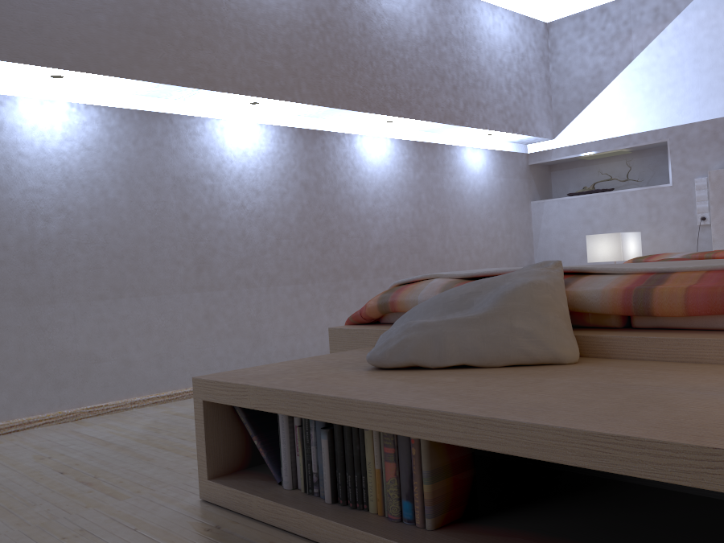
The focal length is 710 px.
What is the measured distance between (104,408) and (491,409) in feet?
7.32

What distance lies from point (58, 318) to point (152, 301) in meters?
0.42

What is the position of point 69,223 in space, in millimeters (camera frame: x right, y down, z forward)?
(-1203, -199, 2909)

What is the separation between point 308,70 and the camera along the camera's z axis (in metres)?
3.54

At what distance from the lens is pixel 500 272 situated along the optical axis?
2.15 meters

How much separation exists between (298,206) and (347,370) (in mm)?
2130

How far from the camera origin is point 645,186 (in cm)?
497

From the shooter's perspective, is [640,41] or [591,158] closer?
[640,41]

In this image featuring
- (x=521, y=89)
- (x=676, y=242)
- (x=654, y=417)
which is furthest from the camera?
(x=521, y=89)

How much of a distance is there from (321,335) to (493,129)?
71.8 inches

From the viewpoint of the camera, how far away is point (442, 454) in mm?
1352

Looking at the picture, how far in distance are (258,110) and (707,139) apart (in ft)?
8.96

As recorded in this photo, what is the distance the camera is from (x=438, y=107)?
4237 mm

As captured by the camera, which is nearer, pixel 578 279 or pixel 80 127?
pixel 578 279

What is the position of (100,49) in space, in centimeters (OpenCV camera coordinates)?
(-103, -88, 280)

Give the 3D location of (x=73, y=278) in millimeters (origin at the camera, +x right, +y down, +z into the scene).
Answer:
(-1187, 30, 2912)

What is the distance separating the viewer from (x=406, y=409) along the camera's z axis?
1246mm

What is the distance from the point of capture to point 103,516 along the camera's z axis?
168cm

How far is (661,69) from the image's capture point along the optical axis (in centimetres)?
455

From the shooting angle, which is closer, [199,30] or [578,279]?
[578,279]

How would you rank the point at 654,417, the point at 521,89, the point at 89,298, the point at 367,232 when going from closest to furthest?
the point at 654,417 → the point at 89,298 → the point at 367,232 → the point at 521,89

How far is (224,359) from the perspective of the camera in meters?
3.40

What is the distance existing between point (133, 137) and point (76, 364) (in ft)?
3.31
